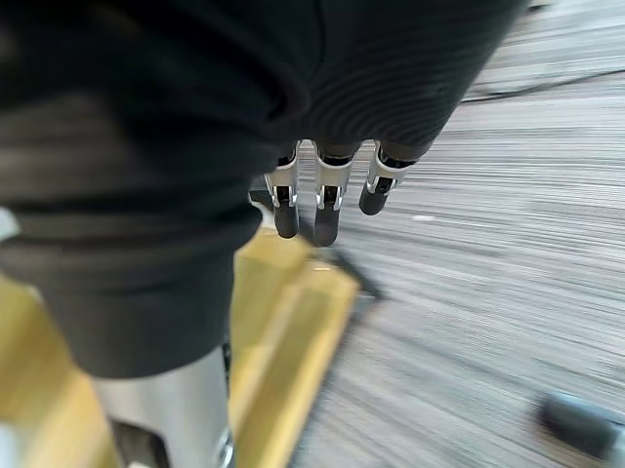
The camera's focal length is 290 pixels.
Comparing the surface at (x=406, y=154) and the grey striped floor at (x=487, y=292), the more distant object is the grey striped floor at (x=487, y=292).
